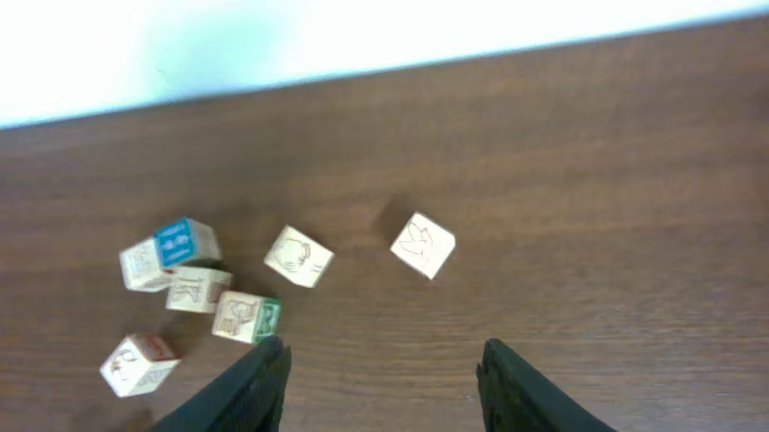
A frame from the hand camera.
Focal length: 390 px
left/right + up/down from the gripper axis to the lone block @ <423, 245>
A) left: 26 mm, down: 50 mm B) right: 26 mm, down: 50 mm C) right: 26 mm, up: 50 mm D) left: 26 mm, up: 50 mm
B)
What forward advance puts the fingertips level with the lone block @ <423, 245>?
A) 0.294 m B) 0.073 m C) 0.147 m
C)
